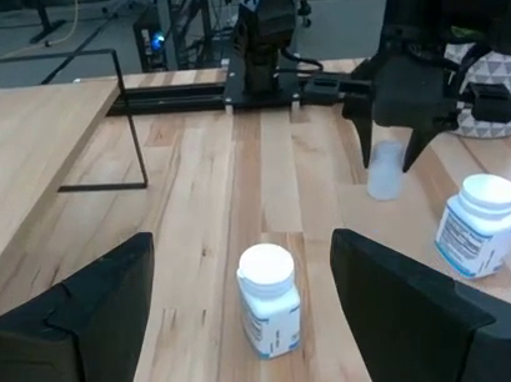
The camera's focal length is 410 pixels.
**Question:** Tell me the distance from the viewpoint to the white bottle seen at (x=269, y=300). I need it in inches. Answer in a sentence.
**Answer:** The range from the camera to the white bottle seen at (x=269, y=300) is 11.3 inches.

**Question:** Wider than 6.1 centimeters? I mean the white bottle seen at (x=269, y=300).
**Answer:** No

